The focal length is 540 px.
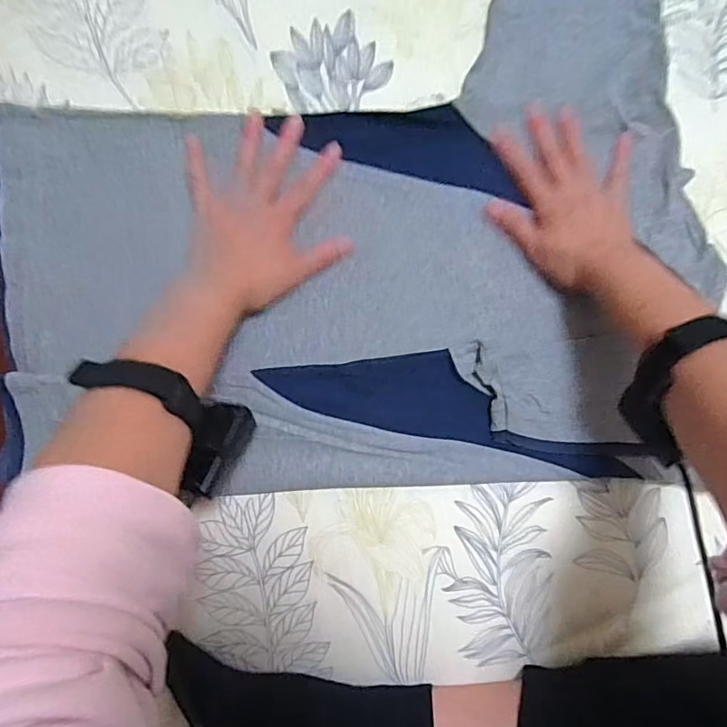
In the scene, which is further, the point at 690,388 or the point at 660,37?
the point at 660,37

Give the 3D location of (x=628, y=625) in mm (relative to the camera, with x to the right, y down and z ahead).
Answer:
(228, 226, 427)

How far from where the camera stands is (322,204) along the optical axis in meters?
0.487

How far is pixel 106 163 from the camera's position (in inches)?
19.38

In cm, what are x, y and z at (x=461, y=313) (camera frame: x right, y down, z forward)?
(8.5, -3.9, 47.0)

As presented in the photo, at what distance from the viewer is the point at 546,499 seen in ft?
1.454

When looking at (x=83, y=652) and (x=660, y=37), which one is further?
(x=660, y=37)

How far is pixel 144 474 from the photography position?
304 millimetres

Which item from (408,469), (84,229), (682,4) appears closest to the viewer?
(408,469)

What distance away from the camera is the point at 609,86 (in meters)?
0.511

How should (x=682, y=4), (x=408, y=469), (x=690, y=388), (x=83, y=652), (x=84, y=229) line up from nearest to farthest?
(x=83, y=652)
(x=690, y=388)
(x=408, y=469)
(x=84, y=229)
(x=682, y=4)

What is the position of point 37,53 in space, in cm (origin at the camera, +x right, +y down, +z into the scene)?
(-27.1, -25.2, 51.3)

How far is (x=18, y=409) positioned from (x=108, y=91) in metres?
0.277

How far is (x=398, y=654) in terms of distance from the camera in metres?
0.433

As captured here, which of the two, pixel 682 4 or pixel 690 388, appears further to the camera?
pixel 682 4

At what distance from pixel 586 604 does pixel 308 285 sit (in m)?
0.361

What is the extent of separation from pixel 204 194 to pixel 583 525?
425 millimetres

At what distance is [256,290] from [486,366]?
19.3 centimetres

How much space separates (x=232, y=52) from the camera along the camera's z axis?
0.515m

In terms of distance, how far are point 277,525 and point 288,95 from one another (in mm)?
366

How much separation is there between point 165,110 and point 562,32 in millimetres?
351

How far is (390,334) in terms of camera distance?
46.7 centimetres

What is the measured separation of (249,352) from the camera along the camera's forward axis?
455mm
